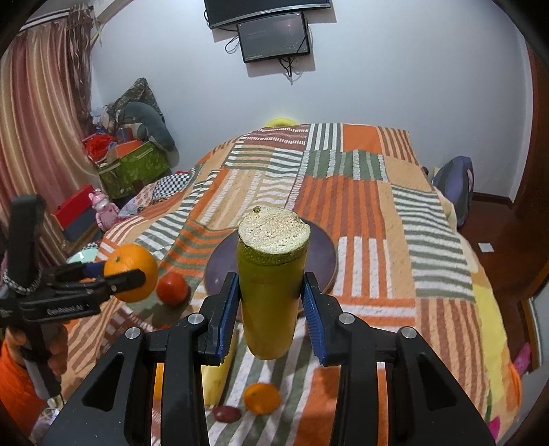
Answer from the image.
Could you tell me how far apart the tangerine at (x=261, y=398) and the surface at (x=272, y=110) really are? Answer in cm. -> It comes to 139.1 centimeters.
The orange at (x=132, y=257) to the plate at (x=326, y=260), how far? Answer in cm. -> Somewhere around 23.5 centimeters.
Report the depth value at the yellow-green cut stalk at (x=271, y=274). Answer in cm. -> Roughly 8.8 centimeters from the viewpoint.
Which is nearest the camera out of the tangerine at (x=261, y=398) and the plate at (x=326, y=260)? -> Looks like the tangerine.
